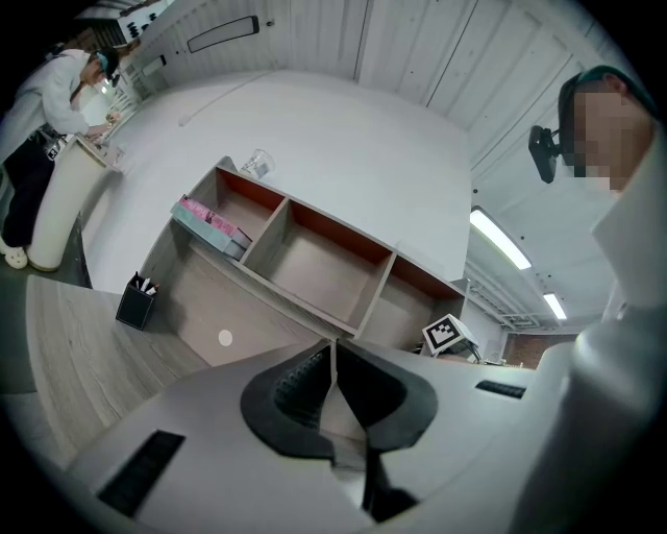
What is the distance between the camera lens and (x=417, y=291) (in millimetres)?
477

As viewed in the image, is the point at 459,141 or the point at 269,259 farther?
the point at 459,141

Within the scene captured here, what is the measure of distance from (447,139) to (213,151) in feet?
4.732

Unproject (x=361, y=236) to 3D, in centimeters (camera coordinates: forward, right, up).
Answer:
(37.9, 6.7, 7.2)

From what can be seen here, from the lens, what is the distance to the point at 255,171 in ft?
1.415

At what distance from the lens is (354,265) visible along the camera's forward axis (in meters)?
0.479

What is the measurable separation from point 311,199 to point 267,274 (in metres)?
0.291

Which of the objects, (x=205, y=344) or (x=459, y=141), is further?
(x=459, y=141)

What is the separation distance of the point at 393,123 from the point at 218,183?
1.000 metres

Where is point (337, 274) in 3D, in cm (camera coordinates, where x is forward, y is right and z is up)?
(46.9, 1.0, -2.8)

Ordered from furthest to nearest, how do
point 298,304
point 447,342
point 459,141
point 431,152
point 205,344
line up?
point 459,141 → point 431,152 → point 205,344 → point 298,304 → point 447,342

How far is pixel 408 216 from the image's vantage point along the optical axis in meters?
0.545

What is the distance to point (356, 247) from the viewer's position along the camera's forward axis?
0.441m

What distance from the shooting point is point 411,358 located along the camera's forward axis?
7.4 cm

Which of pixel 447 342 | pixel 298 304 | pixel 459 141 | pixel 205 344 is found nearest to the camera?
pixel 447 342

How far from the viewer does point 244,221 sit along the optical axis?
481 millimetres

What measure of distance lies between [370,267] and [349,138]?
63.9 cm

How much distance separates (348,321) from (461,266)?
49.5 cm

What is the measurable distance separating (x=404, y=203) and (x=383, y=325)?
456mm

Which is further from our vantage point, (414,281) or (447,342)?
(414,281)

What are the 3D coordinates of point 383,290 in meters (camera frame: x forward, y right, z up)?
(0.468, 0.152, -0.076)

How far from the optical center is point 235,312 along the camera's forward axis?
41.4 cm

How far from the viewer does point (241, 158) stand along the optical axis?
0.546 meters
